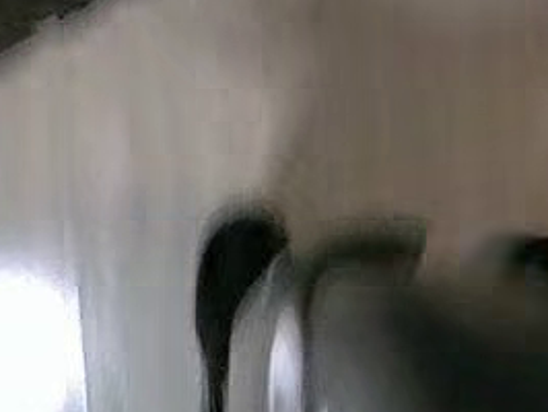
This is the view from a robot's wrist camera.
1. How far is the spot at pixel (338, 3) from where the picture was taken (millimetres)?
~613 mm
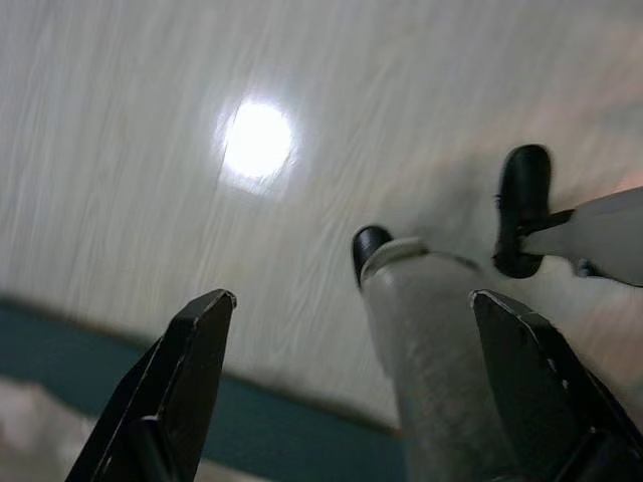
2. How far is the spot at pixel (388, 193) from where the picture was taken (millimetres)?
~582 mm
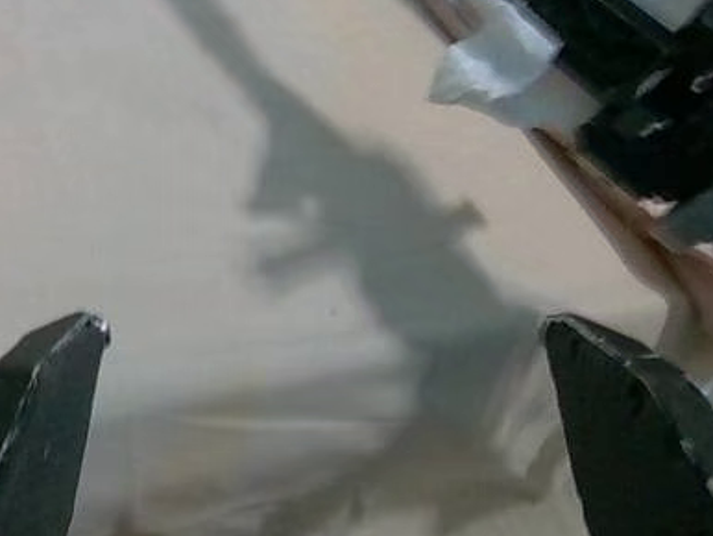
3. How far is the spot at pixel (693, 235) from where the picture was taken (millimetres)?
~235 mm
